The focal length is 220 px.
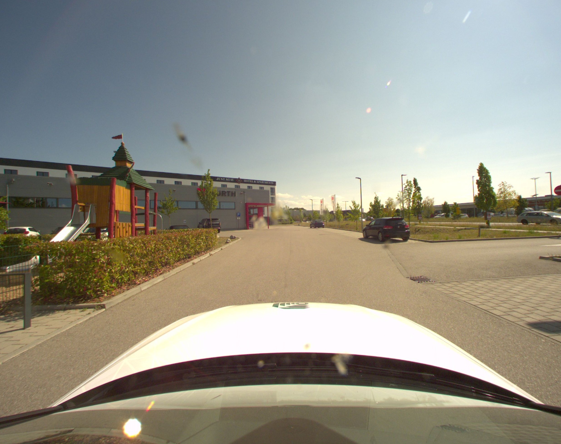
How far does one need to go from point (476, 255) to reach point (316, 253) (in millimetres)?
5764

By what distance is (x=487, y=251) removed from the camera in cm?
824

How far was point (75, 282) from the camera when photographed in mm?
4538

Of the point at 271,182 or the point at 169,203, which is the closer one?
the point at 169,203

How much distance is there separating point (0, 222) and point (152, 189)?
18.1 ft

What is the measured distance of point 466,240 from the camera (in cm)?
1174

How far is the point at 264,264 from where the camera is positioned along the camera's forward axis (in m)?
7.54

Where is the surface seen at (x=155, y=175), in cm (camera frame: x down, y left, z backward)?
(-1155, 3136, -5600)

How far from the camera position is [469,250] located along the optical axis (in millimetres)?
8645

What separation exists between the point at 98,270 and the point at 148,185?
8.03 m

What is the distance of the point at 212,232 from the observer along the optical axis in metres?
11.1

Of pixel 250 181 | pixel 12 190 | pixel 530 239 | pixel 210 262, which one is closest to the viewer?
pixel 210 262

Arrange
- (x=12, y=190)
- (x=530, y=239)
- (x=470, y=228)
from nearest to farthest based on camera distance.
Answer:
(x=530, y=239)
(x=470, y=228)
(x=12, y=190)

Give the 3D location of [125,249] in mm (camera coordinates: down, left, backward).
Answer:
(585, 3403, -4938)

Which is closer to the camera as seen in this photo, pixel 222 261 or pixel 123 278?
pixel 123 278

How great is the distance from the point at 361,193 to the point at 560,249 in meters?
16.6

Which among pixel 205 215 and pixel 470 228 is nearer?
pixel 470 228

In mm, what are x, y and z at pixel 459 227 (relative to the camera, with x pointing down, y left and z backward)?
(570, -19077, -22882)

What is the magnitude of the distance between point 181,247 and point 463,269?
9.08 m

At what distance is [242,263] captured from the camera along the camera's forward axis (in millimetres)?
7868

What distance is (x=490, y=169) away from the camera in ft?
73.4

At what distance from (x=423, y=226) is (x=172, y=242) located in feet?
90.3

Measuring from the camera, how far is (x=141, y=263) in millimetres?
5646
